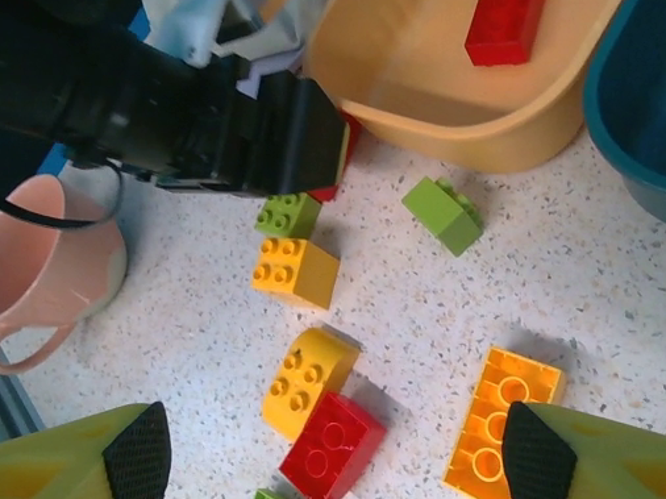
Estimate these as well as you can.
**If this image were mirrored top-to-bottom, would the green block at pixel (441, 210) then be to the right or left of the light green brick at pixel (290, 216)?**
Right

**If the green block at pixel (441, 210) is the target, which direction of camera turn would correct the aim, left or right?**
Right

